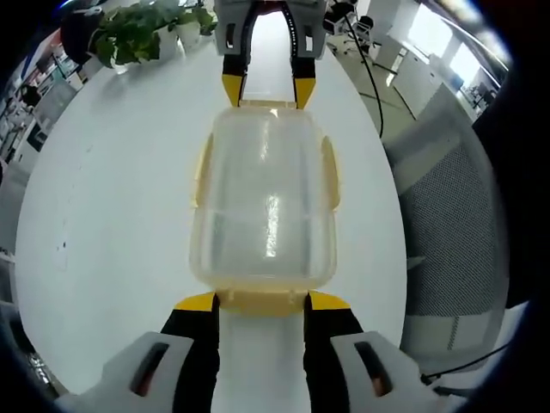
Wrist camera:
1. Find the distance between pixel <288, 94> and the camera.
The depth is 11.8 inches.
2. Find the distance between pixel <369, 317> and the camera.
The depth is 7.0 inches.
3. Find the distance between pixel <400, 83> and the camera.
The depth is 64.5 inches.
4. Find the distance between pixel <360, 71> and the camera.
The depth is 71.9 inches.
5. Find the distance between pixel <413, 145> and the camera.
The depth is 9.0 inches.
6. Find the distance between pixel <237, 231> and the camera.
The depth is 7.1 inches.
